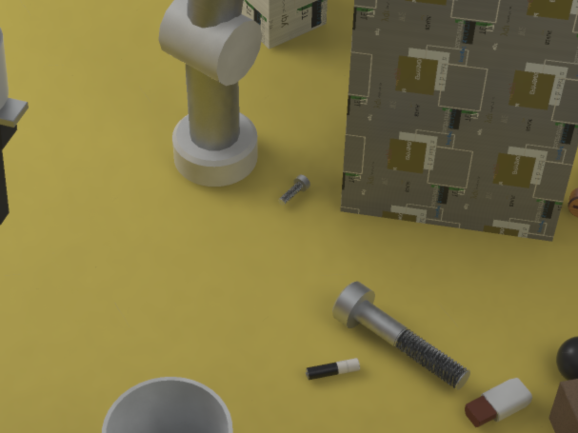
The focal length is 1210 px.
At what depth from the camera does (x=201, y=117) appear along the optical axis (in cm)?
111.0

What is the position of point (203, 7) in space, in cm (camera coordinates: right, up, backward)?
(-7.2, 17.7, -102.5)

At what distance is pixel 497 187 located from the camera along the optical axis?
1076 mm

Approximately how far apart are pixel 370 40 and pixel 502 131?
142 mm

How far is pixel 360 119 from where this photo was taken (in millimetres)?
1044

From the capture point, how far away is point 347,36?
4.287ft

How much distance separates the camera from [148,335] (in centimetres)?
103.7

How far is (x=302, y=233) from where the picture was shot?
1117mm

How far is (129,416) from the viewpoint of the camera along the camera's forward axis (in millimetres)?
877

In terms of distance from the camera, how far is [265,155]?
46.63 inches

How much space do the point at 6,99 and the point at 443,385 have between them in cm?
42.8

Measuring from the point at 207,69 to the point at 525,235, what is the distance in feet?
1.077

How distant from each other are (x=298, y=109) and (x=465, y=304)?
286 mm

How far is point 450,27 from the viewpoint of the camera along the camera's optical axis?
3.131 ft

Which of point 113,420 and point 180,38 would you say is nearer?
point 113,420

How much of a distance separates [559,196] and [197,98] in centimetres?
33.3

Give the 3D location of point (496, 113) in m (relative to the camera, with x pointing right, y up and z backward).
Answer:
(0.173, 0.086, -1.012)

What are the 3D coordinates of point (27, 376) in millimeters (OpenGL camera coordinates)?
(-218, -133, -1007)

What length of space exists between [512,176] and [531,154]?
32 millimetres
